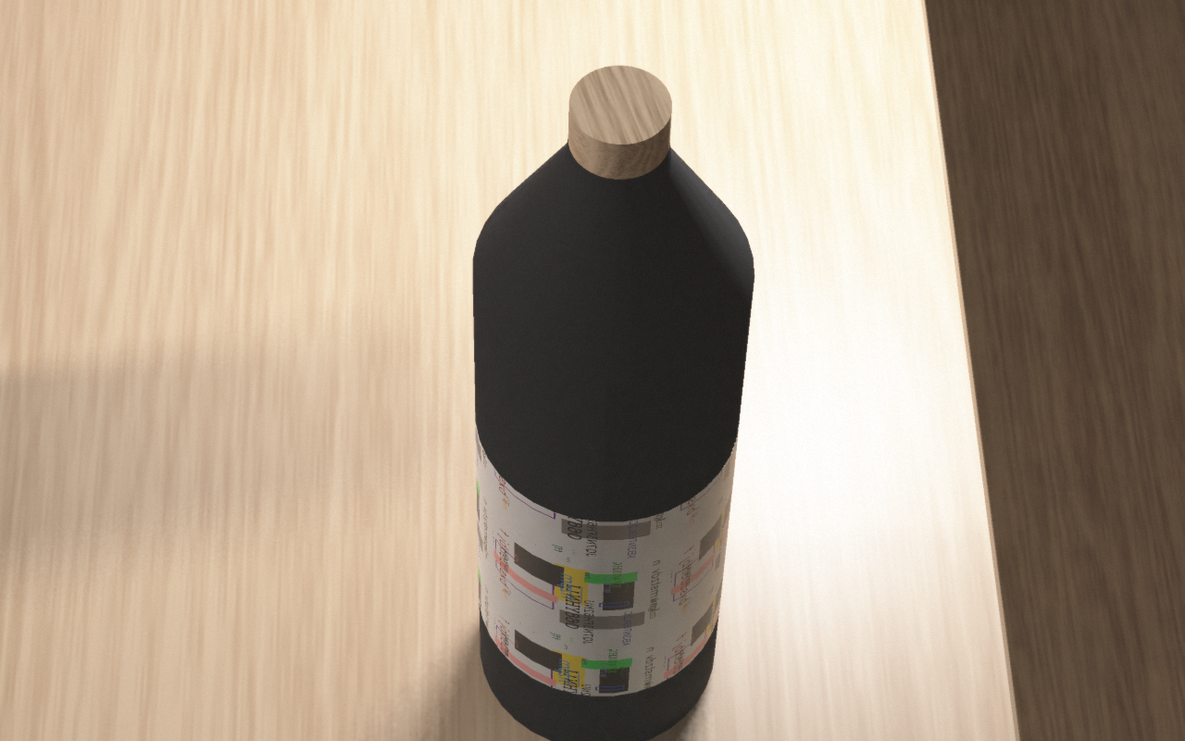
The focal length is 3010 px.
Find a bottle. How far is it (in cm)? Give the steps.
Pixel: (606, 421)
Edges: (475, 403), (741, 403)
Apparent span = 741 - 475 = 266 px
Actual span ~ 8.5 cm
Distance = focal length * actual span / apparent span = 3010 * 8.5 / 266 = 96.2 cm
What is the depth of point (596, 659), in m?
1.04
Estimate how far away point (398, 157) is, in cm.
125.8
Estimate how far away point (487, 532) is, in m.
1.02
